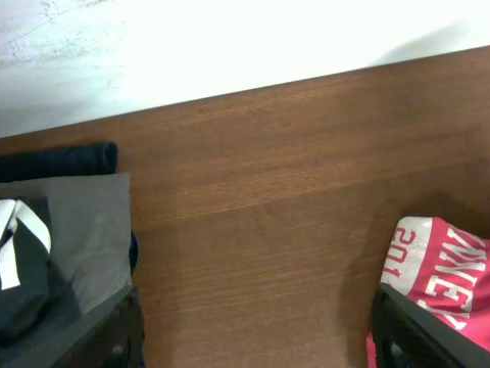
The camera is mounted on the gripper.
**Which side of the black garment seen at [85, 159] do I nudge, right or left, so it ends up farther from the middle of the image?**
Right.

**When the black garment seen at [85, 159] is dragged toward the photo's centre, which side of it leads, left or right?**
Right.

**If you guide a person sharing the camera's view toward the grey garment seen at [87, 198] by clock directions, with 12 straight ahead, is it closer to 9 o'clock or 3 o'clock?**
9 o'clock.

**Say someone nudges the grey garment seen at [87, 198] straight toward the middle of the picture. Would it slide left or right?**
Right.

